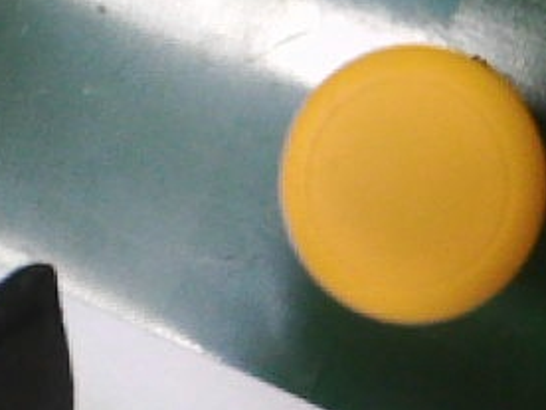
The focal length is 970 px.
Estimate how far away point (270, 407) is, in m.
0.280
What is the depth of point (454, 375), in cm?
20.4
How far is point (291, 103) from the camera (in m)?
0.213
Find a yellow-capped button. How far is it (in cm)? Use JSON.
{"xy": [414, 165], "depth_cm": 14.1}
